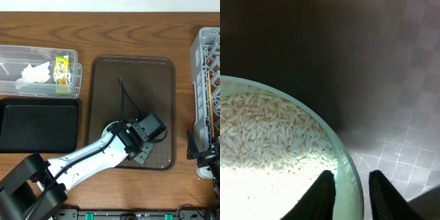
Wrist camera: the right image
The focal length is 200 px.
What lateral offset do the fingertips have to make up to be aligned with the brown serving tray at (427, 92)?
=> 0.048 m right
What's the distance from my viewpoint to the brown serving tray at (427, 92)?
=> ~0.121 m
How far above or below the gripper's pointing line is the brown serving tray at (427, 92) in the wrist camera image?
=> 0.029 m up
